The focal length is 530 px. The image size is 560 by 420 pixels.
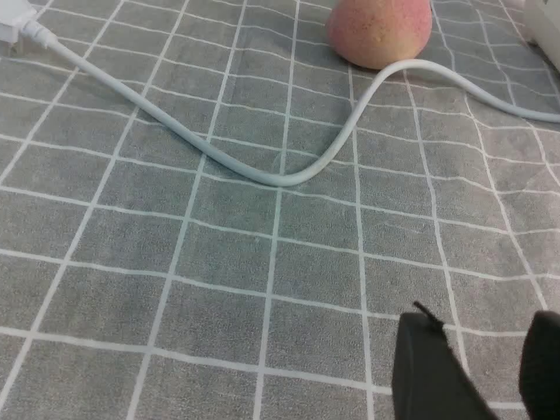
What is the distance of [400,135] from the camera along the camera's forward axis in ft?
1.231

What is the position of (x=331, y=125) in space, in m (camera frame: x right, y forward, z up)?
(0.036, 0.366, 0.059)

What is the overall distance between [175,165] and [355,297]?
12.7cm

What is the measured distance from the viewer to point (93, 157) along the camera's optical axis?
0.294 metres

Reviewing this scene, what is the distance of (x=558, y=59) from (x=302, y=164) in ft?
1.020

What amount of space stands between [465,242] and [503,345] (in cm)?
6.9

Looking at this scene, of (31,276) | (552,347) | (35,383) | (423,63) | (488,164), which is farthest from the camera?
(423,63)

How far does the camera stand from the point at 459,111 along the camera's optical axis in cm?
41.2

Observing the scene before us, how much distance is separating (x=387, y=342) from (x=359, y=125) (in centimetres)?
17.4

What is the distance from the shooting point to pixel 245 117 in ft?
1.155

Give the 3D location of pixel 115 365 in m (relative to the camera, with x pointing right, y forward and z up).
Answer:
(-0.067, 0.214, -0.063)

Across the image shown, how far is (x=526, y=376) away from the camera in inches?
4.41

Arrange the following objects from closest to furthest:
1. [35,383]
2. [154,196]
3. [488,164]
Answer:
[35,383], [154,196], [488,164]

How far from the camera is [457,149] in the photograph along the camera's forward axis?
37.5cm

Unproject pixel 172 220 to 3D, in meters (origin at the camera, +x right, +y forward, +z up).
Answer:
(-0.056, 0.275, -0.005)

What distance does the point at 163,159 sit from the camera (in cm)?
30.6

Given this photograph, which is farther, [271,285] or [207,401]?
[271,285]

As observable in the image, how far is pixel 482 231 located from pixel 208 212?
6.55 inches

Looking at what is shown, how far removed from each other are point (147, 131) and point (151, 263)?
0.331 feet

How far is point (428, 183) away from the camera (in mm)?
342

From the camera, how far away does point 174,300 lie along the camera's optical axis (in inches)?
9.52

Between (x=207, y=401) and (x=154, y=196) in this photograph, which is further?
(x=154, y=196)

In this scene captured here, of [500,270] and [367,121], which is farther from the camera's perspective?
[367,121]
